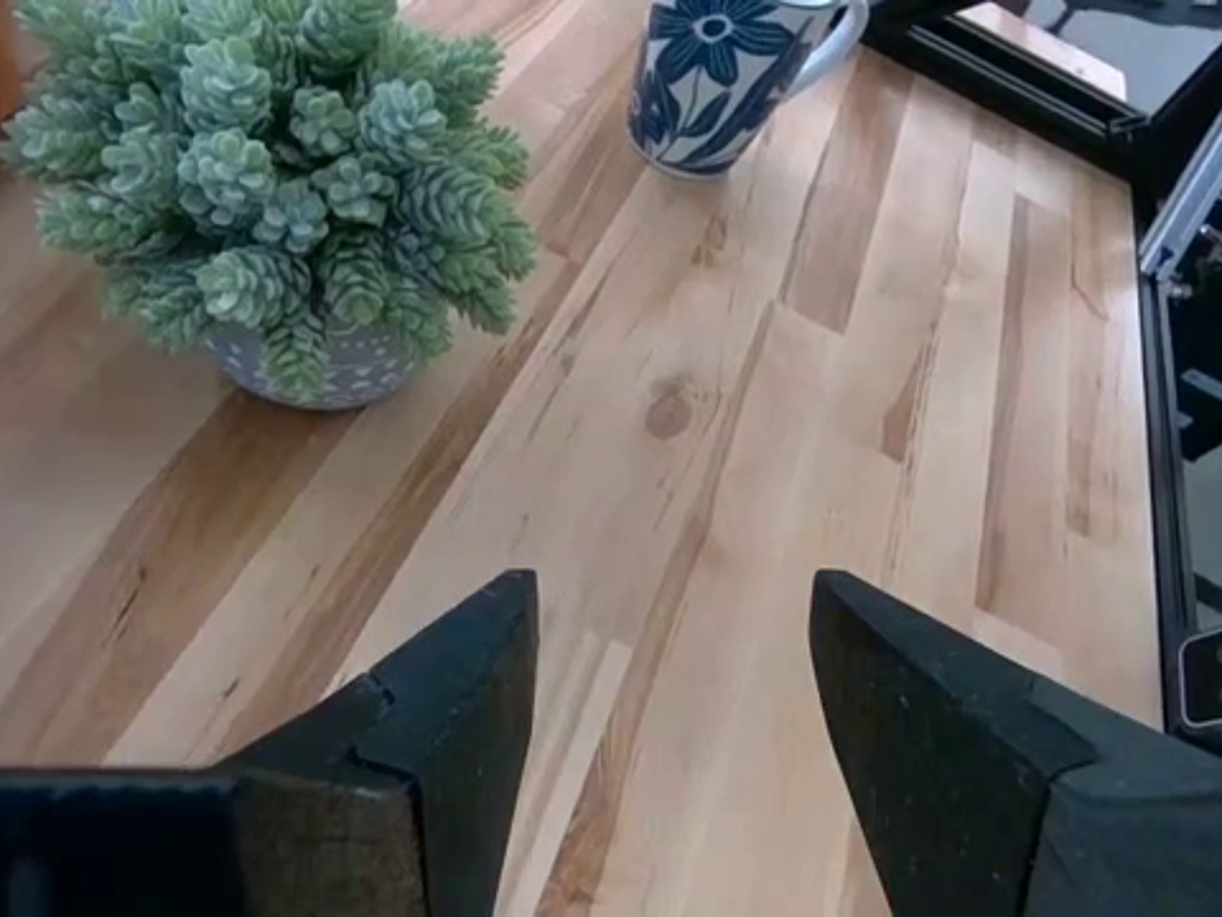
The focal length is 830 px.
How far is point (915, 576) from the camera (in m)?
0.355
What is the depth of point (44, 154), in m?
0.215
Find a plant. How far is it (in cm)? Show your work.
Pixel: (253, 141)
Edges: (42, 198), (507, 198)
Span in the image = 507 − 42 = 465 px
Physical span ≈ 12.2 cm
Distance from the camera = focal length × physical span ÷ span in the image = 830 × 12.2 ÷ 465 = 21.8 cm
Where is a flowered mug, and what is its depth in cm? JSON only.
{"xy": [734, 52], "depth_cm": 38.6}
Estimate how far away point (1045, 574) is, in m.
0.379
